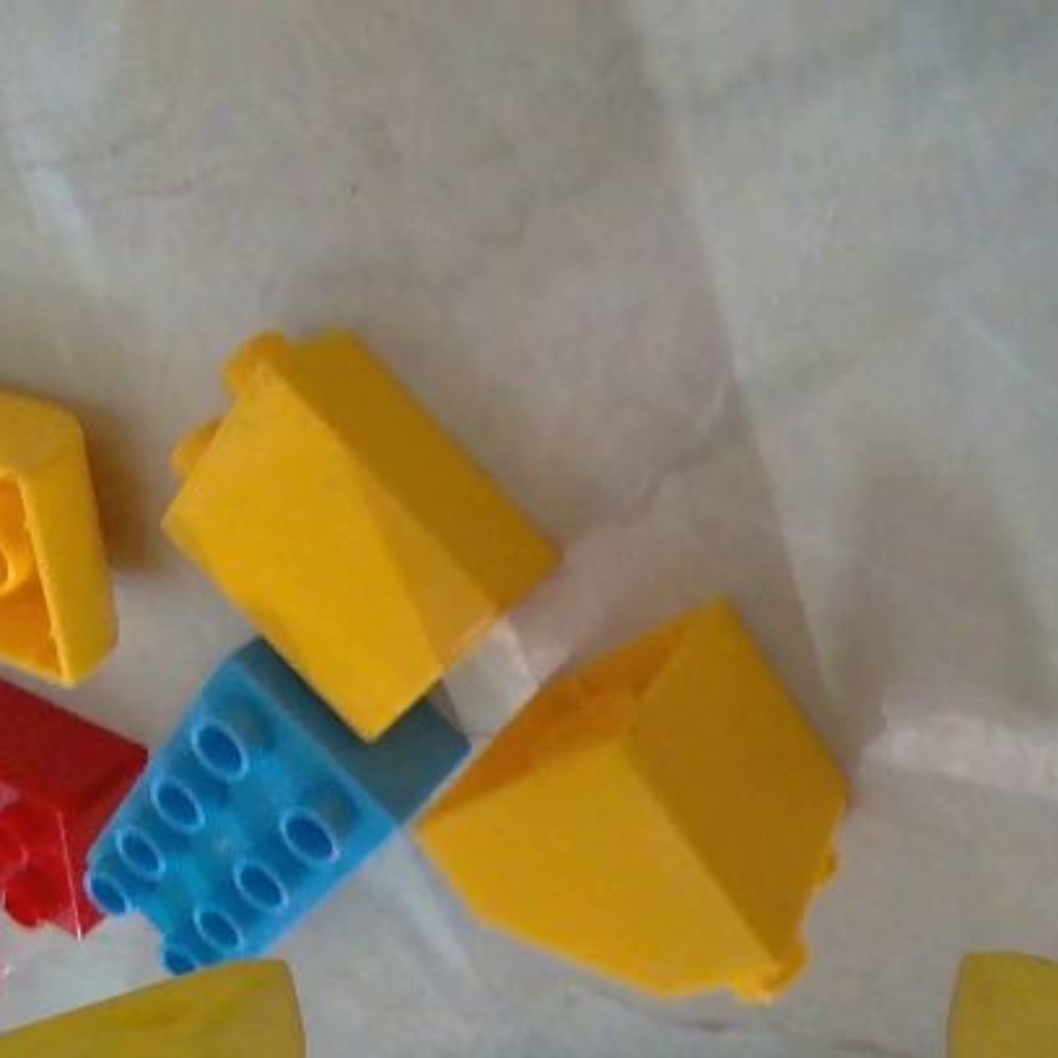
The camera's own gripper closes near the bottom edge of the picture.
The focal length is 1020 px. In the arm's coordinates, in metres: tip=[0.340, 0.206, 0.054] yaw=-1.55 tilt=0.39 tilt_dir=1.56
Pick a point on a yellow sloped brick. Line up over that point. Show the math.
Yellow sloped brick: at (639, 802)
Spot straight below the gripper: (661, 933)
Error right in the image ≈ -0.003 m
Error up in the image ≈ 0.015 m
Image right, in the arm's axes = (cos(yaw), sin(yaw)) = (cos(-1.55), sin(-1.55)) = (0.021, -1.000)
Image up, in the arm's axes = (-sin(yaw), cos(yaw)) = (1.000, 0.021)
Move = error right · image right + error up · image up = -0.003 · (0.021, -1.000) + 0.015 · (1.000, 0.021) = (0.015, 0.003) m
New position = tip + move = (0.340, 0.206) + (0.015, 0.003) = (0.355, 0.209) m
Length of the move = √(0.015² + 0.003²) = 0.015 m
Lined up already (within 0.02 m)? 0.015 < 0.02, so yes
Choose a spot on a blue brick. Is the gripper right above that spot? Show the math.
Blue brick: at (255, 812)
Spot straight below the gripper: (661, 933)
Error right in the image ≈ -0.064 m
Error up in the image ≈ -0.012 m (as if seen from straight overhead; perspective puts the point's pixel above the landing spot)
Image right, in the arm's axes = (cos(yaw), sin(yaw)) = (cos(-1.55), sin(-1.55)) = (0.021, -1.000)
Image up, in the arm's axes = (-sin(yaw), cos(yaw)) = (1.000, 0.021)
Move = error right · image right + error up · image up = -0.064 · (0.021, -1.000) + (-0.012) · (1.000, 0.021) = (-0.013, 0.064) m
New position = tip + move = (0.340, 0.206) + (-0.013, 0.064) = (0.327, 0.270) m
Length of the move = √((-0.013)² + 0.064²) = 0.065 m
Lined up (within 0.02 m)? 0.065 ≥ 0.02, so no
